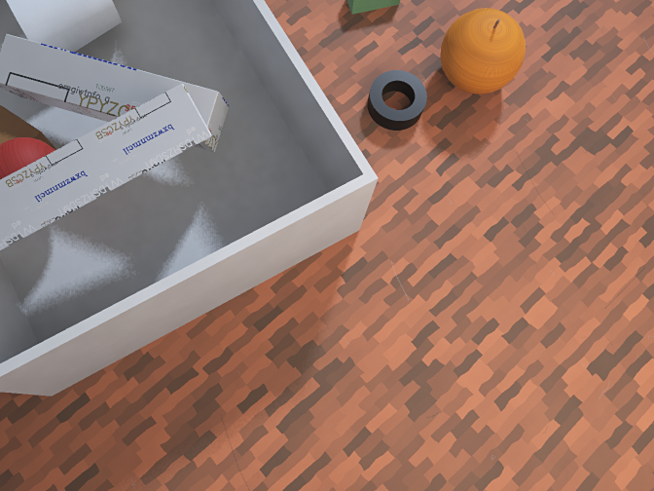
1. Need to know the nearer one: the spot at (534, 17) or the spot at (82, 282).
the spot at (82, 282)
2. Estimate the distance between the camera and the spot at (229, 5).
around 53 centimetres
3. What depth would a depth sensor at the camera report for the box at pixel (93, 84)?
around 46 centimetres
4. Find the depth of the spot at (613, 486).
around 48 centimetres
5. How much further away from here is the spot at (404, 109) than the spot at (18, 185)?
around 20 centimetres
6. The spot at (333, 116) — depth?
around 43 centimetres
